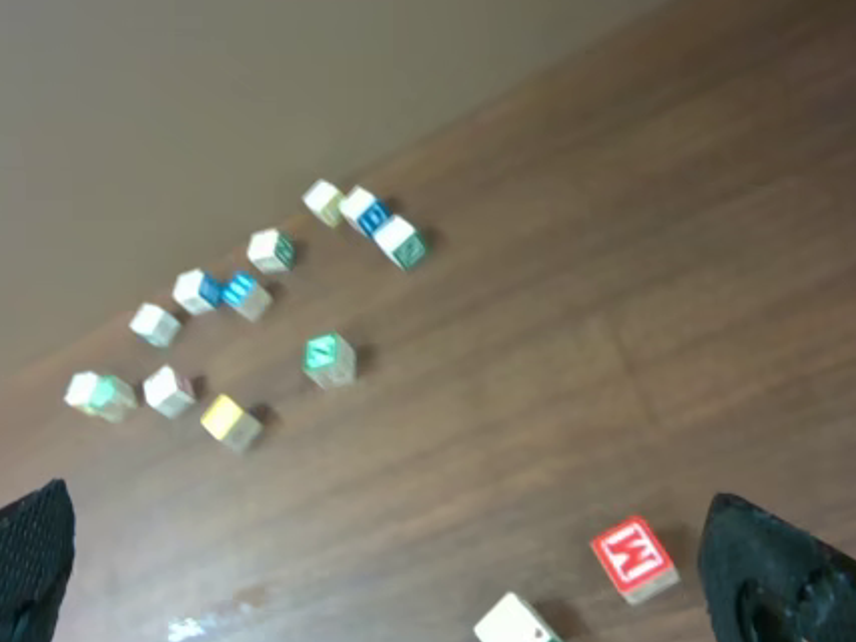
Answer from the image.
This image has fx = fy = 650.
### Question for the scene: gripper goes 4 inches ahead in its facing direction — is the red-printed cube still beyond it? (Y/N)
Y

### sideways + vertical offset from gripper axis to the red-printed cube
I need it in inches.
5.1 to the right, 7.8 down

